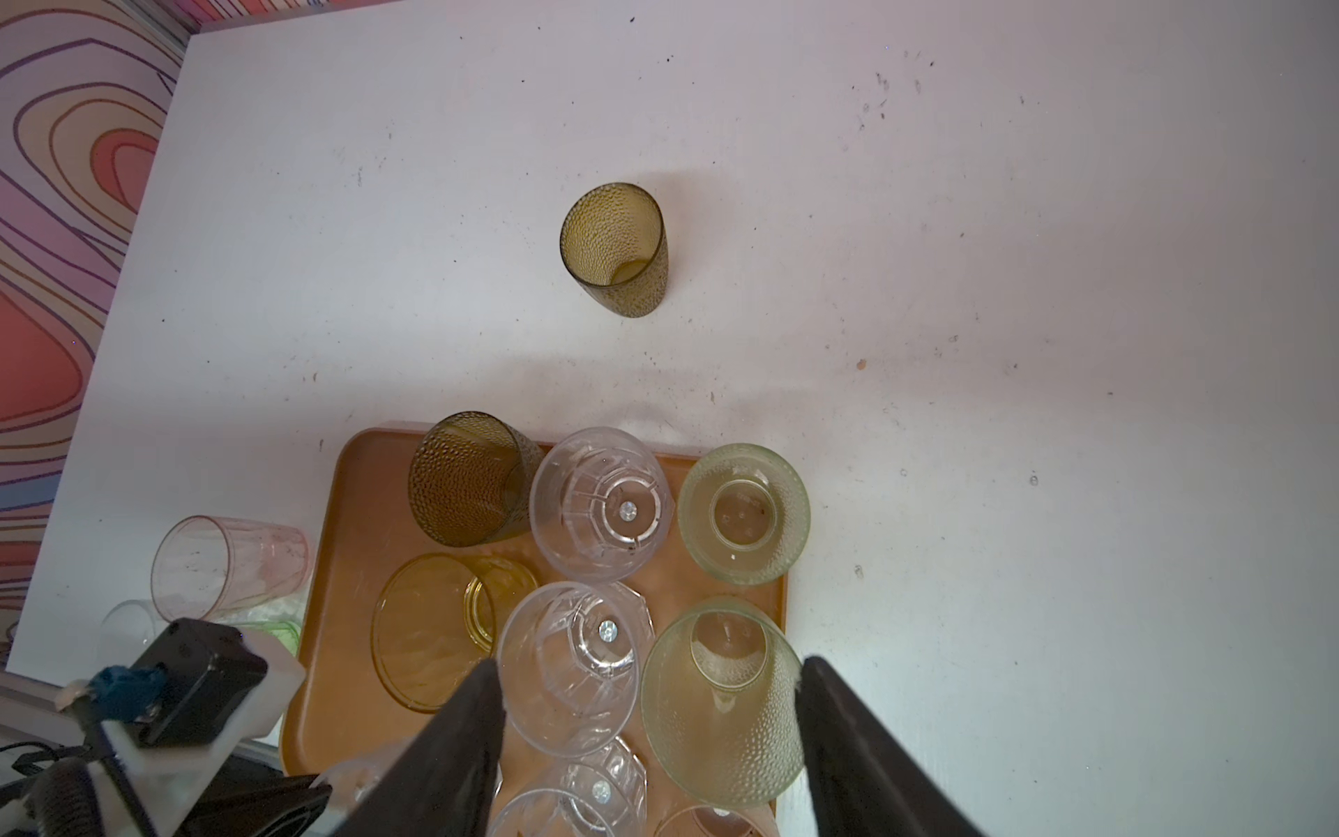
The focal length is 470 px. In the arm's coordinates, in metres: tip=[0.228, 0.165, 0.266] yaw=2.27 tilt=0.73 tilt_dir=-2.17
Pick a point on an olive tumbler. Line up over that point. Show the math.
Olive tumbler: pixel (616, 250)
Going straight down, the gripper lands at: (719, 578)
Error right in the picture ≈ -0.071 m
Error up in the picture ≈ 0.239 m
Picture right, in the arm's axes = (cos(yaw), sin(yaw)) = (cos(2.27), sin(2.27)) = (-0.644, 0.765)
Picture up, in the arm's axes = (-sin(yaw), cos(yaw)) = (-0.765, -0.644)
Move = error right × picture right + error up × picture up = -0.071 × (-0.644, 0.765) + 0.239 × (-0.765, -0.644) = (-0.137, -0.208) m
New position = tip + move = (0.228, 0.165) + (-0.137, -0.208) = (0.091, -0.043) m
Length of the move = √((-0.137)² + (-0.208)²) = 0.249 m
Already lined up (within 0.02 m)? 0.249 ≥ 0.02, so no
